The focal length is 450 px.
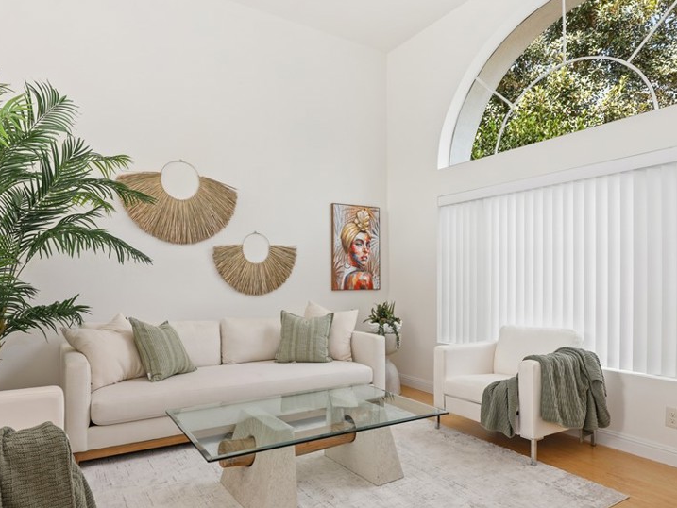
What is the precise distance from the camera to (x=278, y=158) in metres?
4.37

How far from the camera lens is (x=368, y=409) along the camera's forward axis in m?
2.47

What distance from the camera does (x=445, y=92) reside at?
4.45 m

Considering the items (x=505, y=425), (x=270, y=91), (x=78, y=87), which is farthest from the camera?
(x=270, y=91)

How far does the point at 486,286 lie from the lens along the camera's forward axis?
158 inches

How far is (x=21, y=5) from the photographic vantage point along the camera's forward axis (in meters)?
3.25

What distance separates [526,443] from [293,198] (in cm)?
282

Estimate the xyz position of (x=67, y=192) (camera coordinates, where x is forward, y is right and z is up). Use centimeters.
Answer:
(241, -149, 34)

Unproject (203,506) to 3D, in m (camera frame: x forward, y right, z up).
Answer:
(2.10, -0.65, -1.22)

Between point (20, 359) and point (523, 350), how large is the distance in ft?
12.0

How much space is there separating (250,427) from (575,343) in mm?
2260

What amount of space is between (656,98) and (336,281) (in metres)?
2.85

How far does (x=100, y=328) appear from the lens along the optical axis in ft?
9.89

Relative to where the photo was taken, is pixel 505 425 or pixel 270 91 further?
pixel 270 91

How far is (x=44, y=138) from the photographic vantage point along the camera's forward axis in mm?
2287

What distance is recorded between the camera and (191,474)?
2453 mm

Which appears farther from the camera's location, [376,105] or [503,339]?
[376,105]

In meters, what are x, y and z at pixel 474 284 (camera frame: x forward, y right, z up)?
(4.13, 1.19, -0.28)

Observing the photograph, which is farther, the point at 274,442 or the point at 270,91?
the point at 270,91

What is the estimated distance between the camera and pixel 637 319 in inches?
120

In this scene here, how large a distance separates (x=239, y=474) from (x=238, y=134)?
2983 millimetres

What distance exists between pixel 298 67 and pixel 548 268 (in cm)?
295

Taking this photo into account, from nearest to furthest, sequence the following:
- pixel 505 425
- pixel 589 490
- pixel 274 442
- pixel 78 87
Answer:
1. pixel 274 442
2. pixel 589 490
3. pixel 505 425
4. pixel 78 87
